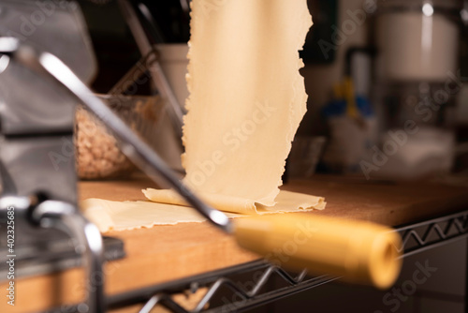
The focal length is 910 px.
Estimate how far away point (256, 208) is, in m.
1.15
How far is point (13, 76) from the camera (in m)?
0.83
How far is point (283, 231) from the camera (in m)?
0.78
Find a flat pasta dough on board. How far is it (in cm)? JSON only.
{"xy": [178, 213], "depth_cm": 112.1}
